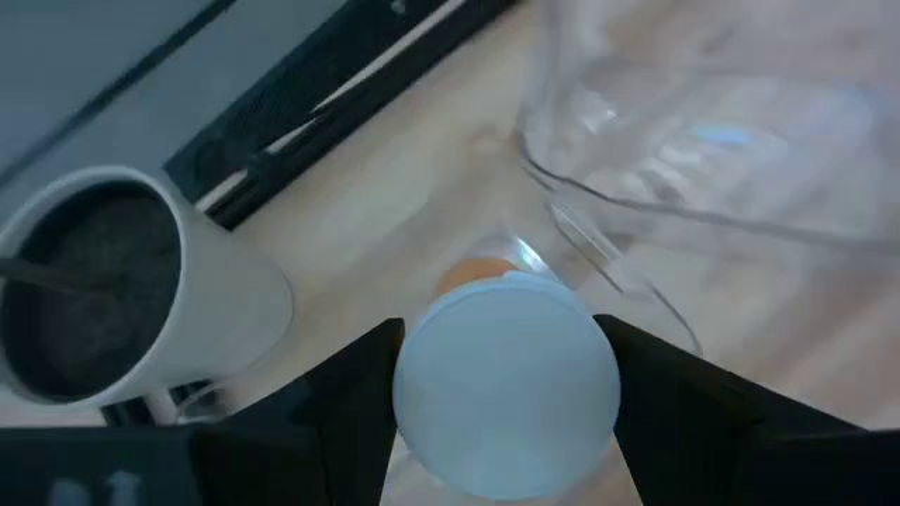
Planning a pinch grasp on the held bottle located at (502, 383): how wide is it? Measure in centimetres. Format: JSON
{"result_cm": 4.3}

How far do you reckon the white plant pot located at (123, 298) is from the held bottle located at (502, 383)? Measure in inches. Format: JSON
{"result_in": 9.7}

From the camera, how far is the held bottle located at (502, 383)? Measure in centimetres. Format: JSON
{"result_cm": 8.4}

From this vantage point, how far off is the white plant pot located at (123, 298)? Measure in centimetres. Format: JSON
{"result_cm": 24.2}

